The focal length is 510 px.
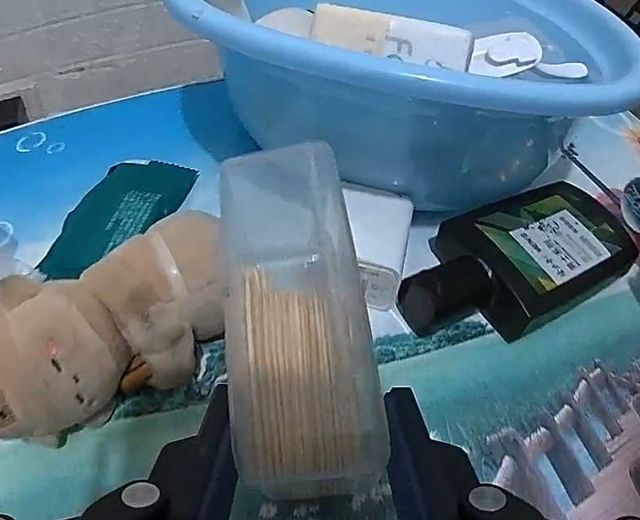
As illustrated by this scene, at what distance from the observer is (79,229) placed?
0.208 m

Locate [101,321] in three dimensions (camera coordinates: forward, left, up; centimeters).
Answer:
(14.2, 6.7, -1.9)

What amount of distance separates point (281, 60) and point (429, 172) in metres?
0.081

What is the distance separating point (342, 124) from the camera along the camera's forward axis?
0.616 feet

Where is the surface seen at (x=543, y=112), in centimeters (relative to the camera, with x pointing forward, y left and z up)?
(14.8, -7.3, 4.8)

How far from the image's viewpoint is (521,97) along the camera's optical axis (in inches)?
5.70

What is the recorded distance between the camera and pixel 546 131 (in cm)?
18.9

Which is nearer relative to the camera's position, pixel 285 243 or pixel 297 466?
pixel 297 466

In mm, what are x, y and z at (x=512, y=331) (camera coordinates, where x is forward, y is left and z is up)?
(189, -77, -28)

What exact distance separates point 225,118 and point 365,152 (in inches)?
4.86

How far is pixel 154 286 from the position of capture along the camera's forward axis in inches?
6.02

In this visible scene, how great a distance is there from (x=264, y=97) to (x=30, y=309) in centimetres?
12.6

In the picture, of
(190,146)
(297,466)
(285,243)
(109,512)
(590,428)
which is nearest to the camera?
(109,512)

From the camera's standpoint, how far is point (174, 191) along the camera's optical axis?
235 mm

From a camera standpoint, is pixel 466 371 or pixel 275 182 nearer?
pixel 275 182

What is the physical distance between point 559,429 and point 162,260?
158mm

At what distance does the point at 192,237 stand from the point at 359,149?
76 mm

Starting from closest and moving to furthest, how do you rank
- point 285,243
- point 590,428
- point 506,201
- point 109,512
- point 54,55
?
point 109,512, point 285,243, point 590,428, point 506,201, point 54,55

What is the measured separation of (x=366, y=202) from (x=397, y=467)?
13.1 cm

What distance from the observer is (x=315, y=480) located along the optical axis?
0.324ft

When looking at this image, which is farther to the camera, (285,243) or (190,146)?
(190,146)

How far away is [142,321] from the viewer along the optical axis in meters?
0.146

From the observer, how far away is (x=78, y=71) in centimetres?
66.4
